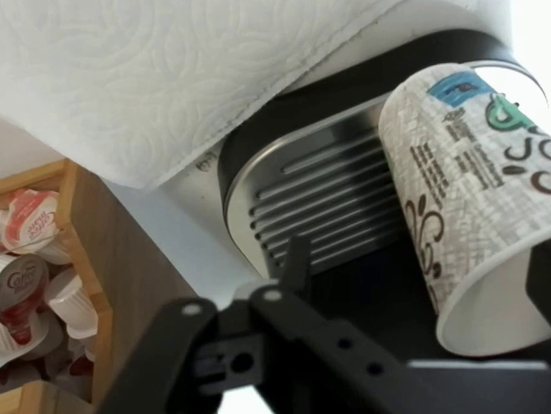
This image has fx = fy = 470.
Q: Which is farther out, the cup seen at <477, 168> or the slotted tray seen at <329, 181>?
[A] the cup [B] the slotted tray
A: B
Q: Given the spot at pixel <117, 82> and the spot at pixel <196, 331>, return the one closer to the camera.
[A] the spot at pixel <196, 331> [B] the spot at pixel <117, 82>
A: A
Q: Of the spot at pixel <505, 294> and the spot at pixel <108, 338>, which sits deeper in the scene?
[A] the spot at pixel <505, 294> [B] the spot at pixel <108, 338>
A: B
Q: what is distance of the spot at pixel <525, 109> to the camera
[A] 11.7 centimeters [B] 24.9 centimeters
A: B
